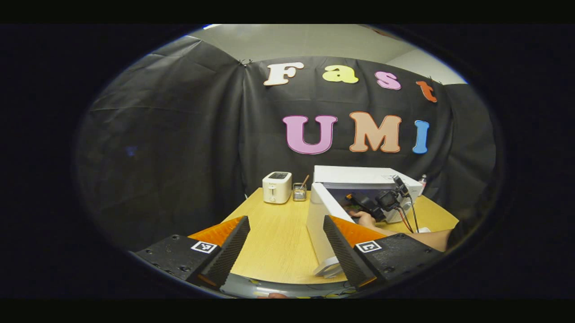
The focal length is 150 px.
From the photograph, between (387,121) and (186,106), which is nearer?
(186,106)

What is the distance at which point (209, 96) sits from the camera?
0.621 metres

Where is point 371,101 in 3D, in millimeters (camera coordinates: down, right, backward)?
(-457, 535, -720)

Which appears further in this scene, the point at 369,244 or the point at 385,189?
the point at 385,189

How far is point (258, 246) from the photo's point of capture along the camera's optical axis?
395mm

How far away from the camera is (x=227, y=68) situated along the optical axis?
0.668 meters

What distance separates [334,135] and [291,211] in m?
0.548

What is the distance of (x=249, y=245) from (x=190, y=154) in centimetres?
53.5

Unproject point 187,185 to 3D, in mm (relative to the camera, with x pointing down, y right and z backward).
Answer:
(115, -491, -563)

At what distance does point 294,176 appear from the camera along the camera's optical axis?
904 mm

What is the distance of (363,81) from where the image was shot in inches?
27.48

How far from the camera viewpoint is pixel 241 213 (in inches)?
24.08

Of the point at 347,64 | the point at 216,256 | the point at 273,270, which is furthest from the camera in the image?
the point at 347,64

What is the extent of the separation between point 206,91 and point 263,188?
2.219ft

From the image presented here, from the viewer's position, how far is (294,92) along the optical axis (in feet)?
2.575

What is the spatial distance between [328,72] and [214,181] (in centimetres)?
104.8

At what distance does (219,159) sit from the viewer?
0.759 metres

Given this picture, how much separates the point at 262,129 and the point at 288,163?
28.7 centimetres

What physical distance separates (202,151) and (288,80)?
0.708 meters

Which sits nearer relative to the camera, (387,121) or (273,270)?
(273,270)

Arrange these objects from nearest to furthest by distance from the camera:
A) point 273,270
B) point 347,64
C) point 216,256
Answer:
1. point 216,256
2. point 273,270
3. point 347,64

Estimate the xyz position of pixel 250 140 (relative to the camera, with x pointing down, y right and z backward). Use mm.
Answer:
(-173, -242, -885)

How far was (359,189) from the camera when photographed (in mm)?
480
